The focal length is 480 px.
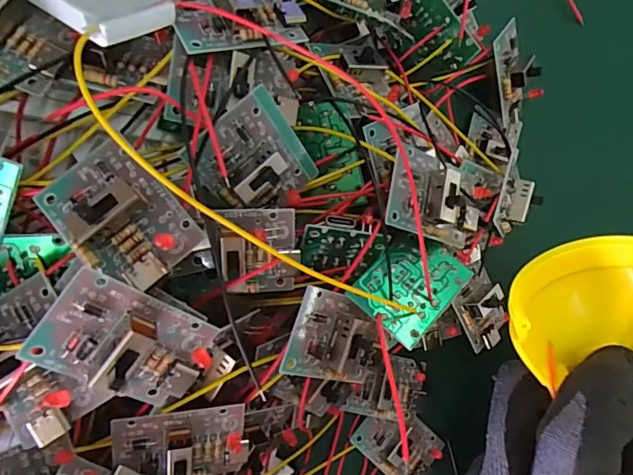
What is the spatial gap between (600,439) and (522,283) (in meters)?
0.046

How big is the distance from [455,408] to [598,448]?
0.285 ft

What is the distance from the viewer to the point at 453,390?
8.10 inches

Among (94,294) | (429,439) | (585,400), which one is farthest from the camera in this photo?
(429,439)

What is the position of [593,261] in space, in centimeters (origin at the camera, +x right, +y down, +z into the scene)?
(8.6, 0.8, 14.5)

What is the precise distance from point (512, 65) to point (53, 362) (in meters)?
0.180

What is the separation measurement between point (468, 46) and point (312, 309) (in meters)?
0.114

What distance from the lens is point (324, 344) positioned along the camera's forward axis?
14.1 centimetres

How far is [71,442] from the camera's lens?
0.131 m

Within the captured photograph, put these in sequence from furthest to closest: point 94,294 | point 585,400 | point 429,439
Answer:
point 429,439 → point 585,400 → point 94,294

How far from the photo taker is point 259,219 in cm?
13.7

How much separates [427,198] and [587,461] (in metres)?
0.084

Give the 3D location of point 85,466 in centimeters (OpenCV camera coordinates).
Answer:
(-5.8, 5.8, 12.6)

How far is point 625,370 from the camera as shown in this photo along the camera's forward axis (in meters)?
0.133

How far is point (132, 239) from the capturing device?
112 mm

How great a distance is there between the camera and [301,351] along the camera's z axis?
137 millimetres

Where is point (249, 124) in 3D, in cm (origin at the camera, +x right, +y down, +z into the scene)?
(-1.8, -3.1, 13.3)

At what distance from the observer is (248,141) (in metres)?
0.135

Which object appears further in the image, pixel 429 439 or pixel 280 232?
pixel 429 439

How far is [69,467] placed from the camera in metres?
0.124

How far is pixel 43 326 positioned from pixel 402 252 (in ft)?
0.324

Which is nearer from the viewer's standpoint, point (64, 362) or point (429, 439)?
point (64, 362)

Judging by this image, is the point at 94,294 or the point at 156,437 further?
the point at 156,437
